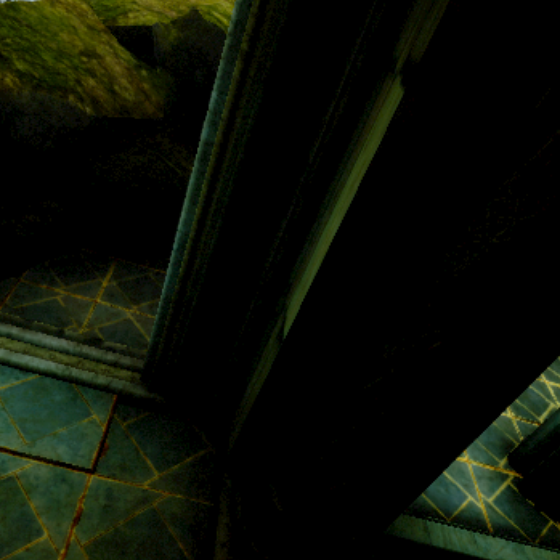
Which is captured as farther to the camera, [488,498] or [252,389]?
[488,498]

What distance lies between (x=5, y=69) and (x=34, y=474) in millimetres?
4705

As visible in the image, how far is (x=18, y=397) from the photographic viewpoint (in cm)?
404

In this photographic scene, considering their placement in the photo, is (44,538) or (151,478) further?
(151,478)

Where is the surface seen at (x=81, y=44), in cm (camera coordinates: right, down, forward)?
(-279, -321, 721)

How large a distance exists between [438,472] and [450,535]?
2.32 metres

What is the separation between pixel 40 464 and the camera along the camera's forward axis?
144 inches

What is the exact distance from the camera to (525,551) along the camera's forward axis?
17.1 ft

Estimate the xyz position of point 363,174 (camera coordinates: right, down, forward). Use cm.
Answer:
(38, -49, 261)

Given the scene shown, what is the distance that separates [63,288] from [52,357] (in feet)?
6.08

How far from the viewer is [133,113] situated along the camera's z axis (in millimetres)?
7343

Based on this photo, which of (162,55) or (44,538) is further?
(162,55)

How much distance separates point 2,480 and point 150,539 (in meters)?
1.19

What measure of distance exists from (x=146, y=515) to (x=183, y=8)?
27.6ft

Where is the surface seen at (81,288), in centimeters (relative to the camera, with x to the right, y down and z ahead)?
(-254, 12, 625)

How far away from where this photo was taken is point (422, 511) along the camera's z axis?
5.34 meters

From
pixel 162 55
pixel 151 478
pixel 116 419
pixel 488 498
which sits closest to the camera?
pixel 151 478

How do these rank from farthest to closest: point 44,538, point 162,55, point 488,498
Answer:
point 162,55, point 488,498, point 44,538

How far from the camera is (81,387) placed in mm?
4352

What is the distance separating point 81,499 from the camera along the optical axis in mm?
3558

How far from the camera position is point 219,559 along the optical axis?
10.6ft

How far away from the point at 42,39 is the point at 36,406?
4.96m

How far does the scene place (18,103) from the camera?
19.2 feet
